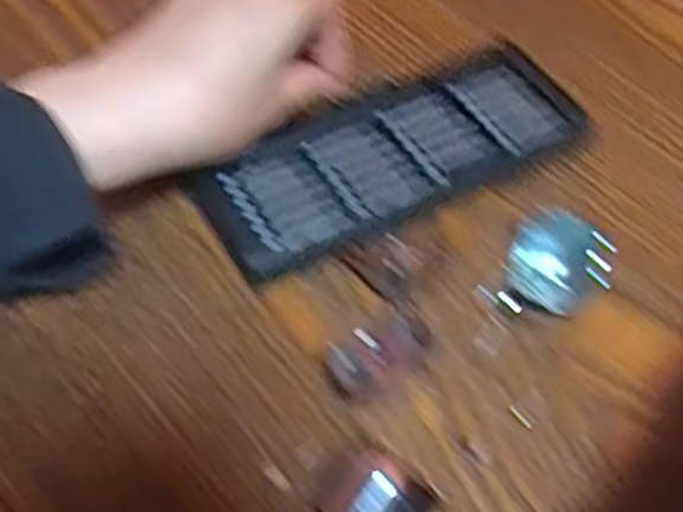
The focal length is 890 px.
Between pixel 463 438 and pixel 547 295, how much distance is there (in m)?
0.07

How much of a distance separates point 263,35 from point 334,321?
103 mm

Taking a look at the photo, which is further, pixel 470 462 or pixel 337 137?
pixel 337 137

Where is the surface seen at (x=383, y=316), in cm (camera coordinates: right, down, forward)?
(1.5, 2.1, 30.6)

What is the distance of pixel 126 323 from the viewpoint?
31.0 cm

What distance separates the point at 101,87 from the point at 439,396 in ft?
0.49

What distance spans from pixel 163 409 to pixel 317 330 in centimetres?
5.7

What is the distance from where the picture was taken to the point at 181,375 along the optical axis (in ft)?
0.98

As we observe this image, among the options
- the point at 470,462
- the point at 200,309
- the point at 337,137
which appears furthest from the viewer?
the point at 337,137

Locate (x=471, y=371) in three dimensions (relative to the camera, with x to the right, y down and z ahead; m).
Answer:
(0.044, 0.039, 0.299)

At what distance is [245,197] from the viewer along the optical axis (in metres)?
0.32

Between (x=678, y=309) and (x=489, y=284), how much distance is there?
7.0 cm

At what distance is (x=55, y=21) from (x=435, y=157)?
199 millimetres

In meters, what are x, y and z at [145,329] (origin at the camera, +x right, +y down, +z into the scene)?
(-0.068, 0.025, 0.309)

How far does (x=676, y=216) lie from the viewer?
344 millimetres

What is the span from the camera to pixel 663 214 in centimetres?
34.5

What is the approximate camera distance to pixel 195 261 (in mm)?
320

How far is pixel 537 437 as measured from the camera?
11.30 inches

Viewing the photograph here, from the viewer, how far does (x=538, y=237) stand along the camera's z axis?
12.73 inches

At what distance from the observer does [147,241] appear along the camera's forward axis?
328 millimetres

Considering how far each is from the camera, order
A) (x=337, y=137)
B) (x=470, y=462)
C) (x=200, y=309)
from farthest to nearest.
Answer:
(x=337, y=137) → (x=200, y=309) → (x=470, y=462)

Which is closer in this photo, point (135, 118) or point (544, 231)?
point (135, 118)
